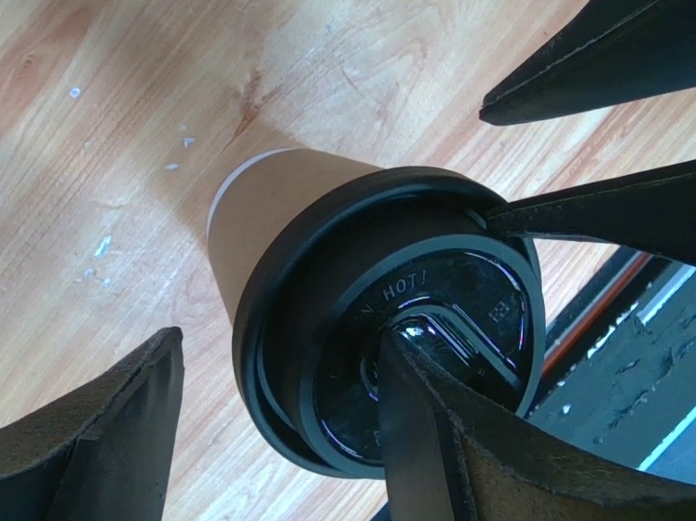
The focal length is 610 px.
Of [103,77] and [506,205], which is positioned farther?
[103,77]

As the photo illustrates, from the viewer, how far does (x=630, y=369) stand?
0.375 m

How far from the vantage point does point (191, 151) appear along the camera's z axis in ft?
0.689

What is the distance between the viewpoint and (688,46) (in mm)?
115

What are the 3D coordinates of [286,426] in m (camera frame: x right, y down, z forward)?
(-0.016, 0.042, 0.152)

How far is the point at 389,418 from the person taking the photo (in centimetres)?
12.4

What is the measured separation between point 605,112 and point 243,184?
183 millimetres

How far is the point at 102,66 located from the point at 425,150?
13.0 cm

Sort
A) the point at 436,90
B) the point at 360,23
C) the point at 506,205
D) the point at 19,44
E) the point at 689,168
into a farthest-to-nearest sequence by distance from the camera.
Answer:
the point at 436,90
the point at 360,23
the point at 19,44
the point at 506,205
the point at 689,168

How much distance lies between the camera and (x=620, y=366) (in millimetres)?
371

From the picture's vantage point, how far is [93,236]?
0.205 m

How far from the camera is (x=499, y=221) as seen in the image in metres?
0.147

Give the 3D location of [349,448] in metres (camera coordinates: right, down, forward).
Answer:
(0.000, 0.047, 0.150)

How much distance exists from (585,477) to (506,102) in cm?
10.0

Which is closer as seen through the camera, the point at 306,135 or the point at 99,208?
the point at 99,208

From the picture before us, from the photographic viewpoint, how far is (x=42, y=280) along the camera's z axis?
20.3 cm

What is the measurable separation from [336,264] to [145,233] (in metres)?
0.106

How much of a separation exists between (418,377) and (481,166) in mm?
178

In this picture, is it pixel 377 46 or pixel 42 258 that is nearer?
pixel 42 258

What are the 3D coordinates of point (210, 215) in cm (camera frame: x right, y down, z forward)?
(-5.1, -1.7, 21.8)

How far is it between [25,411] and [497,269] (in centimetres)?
18.1

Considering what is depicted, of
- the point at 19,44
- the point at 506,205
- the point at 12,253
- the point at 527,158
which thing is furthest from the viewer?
the point at 527,158

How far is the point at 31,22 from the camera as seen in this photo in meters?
0.173
